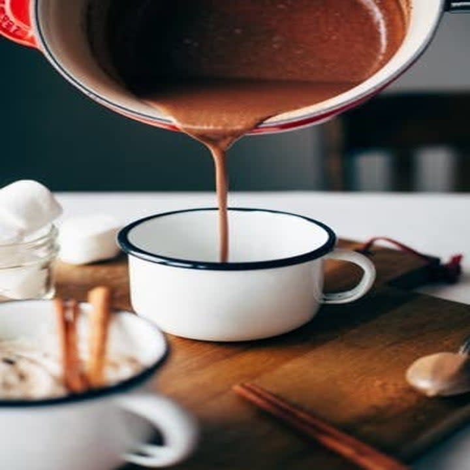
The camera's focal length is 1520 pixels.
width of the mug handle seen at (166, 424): 3 cm
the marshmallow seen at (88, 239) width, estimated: 4 cm
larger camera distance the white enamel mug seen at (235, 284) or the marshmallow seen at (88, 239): the marshmallow
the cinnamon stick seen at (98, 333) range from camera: 67 cm
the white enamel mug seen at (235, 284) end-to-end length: 13 cm
